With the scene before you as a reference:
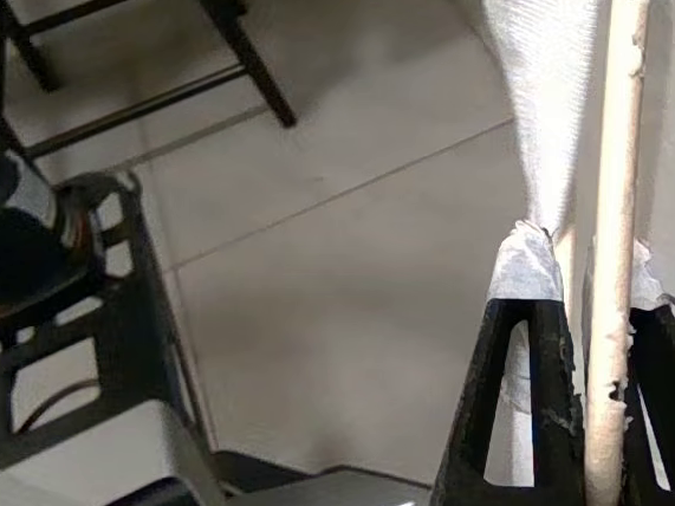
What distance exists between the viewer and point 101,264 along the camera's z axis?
1.995 feet

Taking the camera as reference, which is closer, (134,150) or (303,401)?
(303,401)

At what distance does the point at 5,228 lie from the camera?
556 mm

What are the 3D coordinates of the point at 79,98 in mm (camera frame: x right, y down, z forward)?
(-500, -307, 1688)

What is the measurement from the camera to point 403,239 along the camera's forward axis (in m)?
1.195

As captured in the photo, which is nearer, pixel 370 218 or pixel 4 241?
pixel 4 241

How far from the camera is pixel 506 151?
1.203 m

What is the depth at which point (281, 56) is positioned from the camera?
1575 millimetres

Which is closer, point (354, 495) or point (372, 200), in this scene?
point (354, 495)

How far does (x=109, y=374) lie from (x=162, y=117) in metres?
1.123

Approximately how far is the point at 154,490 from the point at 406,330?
66.0cm

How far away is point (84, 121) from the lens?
1.635 m

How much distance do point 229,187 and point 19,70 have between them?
680mm

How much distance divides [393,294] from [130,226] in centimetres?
57.3

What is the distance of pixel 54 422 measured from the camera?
54.3 centimetres

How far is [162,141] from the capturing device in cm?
156.5

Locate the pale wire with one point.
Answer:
(615, 209)

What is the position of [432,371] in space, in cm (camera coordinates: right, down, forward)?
(13.0, 16.3, 104.3)
